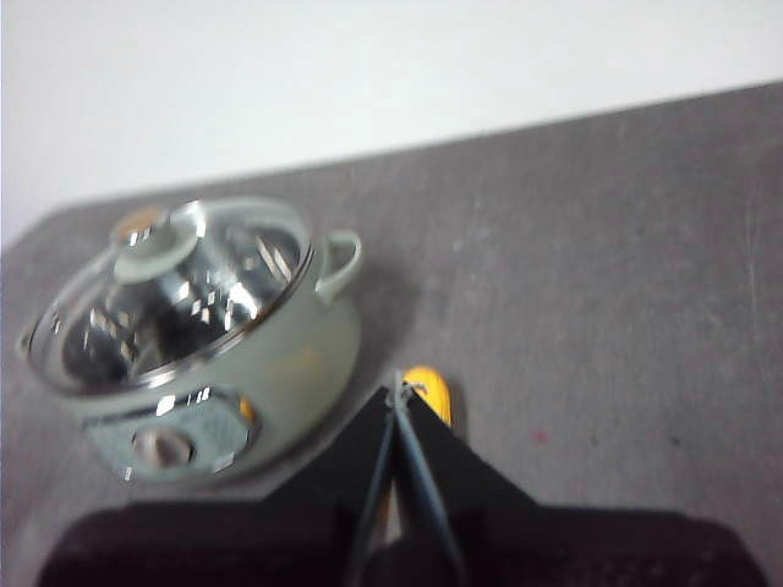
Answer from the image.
The width of the pot seen at [215, 394] is 0.220 meters.
Looking at the lid seen at [166, 290] and the pot seen at [215, 394], the one further back is the lid.
